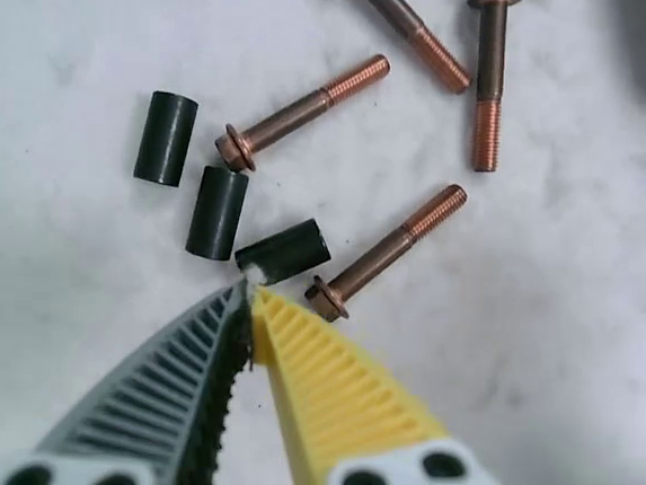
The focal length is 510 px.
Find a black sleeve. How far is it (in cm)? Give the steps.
Location: (283, 252)
Opposite edges: (256, 267), (323, 238)
Size in the image = √((323 - 256)² + (267 - 238)²) = 73 px
Physical size ≈ 2.5 cm
Depth = focal length × physical size / size in the image = 510 × 2.5 / 73 = 17.5 cm
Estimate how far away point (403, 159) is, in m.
0.189
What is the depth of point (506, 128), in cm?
18.9
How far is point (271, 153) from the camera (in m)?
0.189
